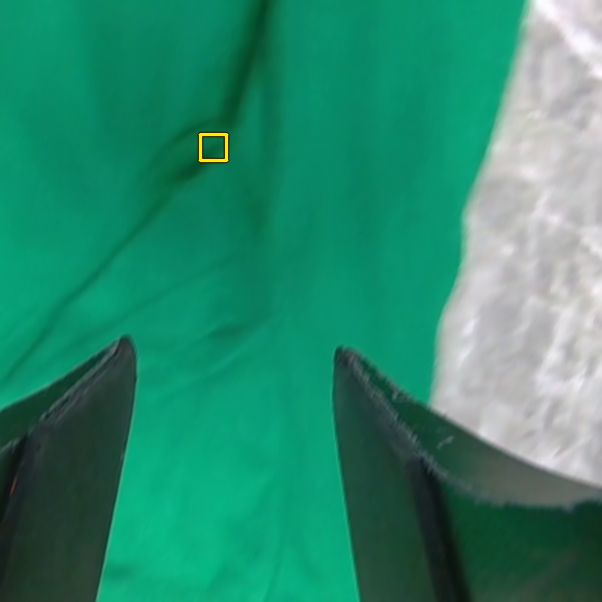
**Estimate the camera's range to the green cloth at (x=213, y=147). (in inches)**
approximately 8.3in

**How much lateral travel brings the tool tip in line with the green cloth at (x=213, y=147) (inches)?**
left: 0.4in

